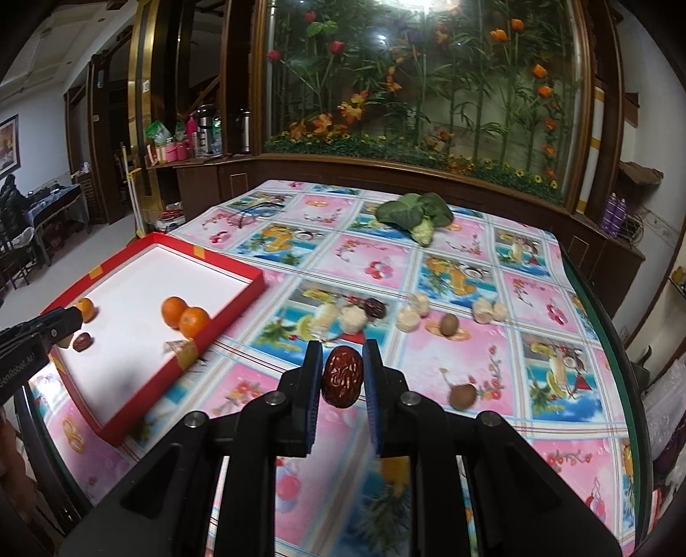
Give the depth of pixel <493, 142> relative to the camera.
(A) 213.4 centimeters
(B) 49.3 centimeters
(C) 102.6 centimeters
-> (C) 102.6 centimeters
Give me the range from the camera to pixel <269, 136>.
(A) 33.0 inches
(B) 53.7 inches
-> (B) 53.7 inches
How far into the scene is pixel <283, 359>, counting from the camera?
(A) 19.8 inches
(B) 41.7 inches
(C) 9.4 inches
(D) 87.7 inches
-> (C) 9.4 inches
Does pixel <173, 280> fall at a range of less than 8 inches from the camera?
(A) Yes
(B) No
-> (B) No
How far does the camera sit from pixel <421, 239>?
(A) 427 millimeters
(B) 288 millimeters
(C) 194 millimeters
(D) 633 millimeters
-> (A) 427 millimeters
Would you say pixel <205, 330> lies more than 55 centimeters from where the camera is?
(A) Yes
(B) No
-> (B) No
